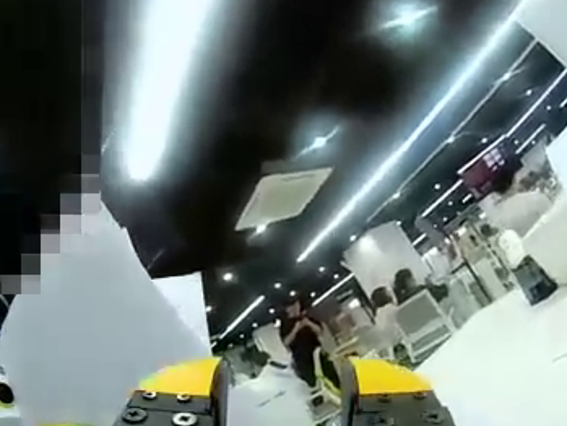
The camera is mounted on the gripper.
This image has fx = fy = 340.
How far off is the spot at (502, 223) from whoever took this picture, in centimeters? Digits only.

203.1

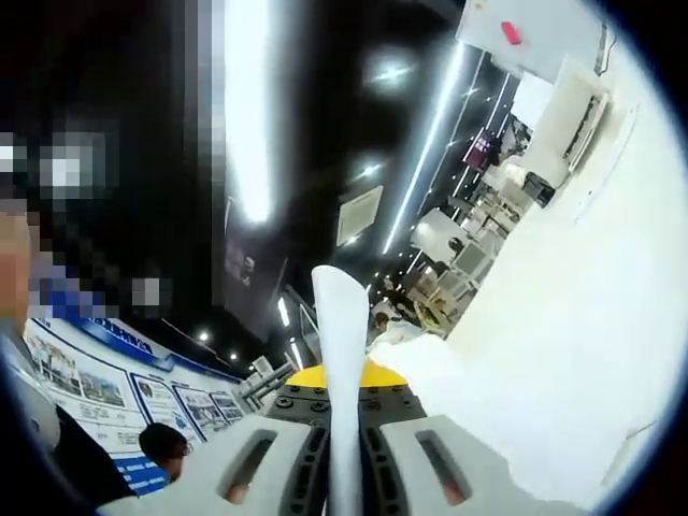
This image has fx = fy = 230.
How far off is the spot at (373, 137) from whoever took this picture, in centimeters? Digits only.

269.4

